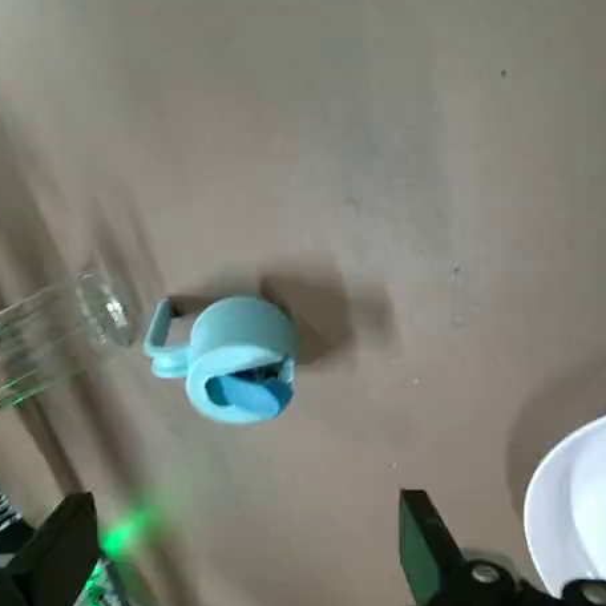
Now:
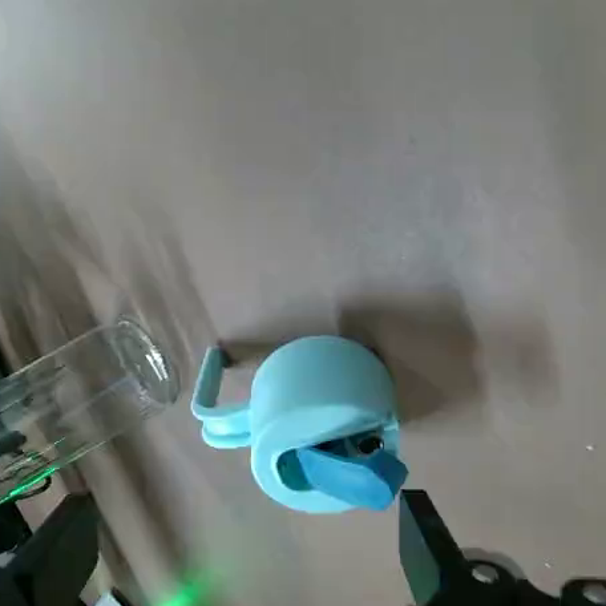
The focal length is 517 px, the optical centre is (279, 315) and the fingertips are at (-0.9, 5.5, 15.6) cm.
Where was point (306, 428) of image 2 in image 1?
[227, 361]
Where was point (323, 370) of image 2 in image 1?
[244, 320]
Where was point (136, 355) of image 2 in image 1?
[99, 304]
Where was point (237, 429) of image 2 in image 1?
[178, 363]
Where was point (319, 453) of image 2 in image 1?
[235, 379]
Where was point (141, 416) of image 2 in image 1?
[100, 356]
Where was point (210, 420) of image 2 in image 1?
[158, 356]
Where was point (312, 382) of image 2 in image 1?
[235, 328]
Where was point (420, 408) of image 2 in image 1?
[312, 353]
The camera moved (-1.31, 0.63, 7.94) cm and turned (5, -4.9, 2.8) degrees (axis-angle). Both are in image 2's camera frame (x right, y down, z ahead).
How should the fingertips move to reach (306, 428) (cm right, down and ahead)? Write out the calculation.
In image 1: (227, 361)
Lens distortion: small
Without the rotation = (227, 361) rotated by (-5, 4.9, -2.8) degrees = (274, 408)
Disparity in x = 274 - 306 = -32 px
Pixels from centre = 274 - 279 = -5 px
Depth = (focal length * move right - pixels from centre * move ahead) / disparity = (517 * (-1.31) - (-5) * 7.94) / (-32) = (-677.27 - (-39.7)) / (-32) = -637.57 / (-32) = 19.9 cm
Right of the camera = (x - centre x) * depth / focal length = (306 - 279) * 19.9 / 517 = 1.0 cm
Down from the camera = (y - centre y) * depth / focal length = (428 - 315) * 19.9 / 517 = 4.3 cm
From the fingertips = (right, down, depth) - fingertips = (1.0, 4.3, 19.9) - (-0.9, 5.5, 15.6) = (1.9, -1.2, 4.3) cm
If I closed now, would that point be between the fingertips? no
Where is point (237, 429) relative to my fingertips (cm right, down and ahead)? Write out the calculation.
In image 1: (178, 363)
Lens distortion: small, but the shift is too small to rely on once the turn is undone
Estimated depth ~ 24.0 cm
Right of the camera = (x - centre x) * depth / focal length = (237 - 279) * 24.0 / 517 = -1.9 cm
Down from the camera = (y - centre y) * depth / focal length = (429 - 315) * 24.0 / 517 = 5.3 cm
From the fingertips = (right, down, depth) - fingertips = (-1.9, 5.3, 24.0) - (-0.9, 5.5, 15.6) = (-1.0, -0.2, 8.4) cm
If I closed now, would that point be between the fingertips? no
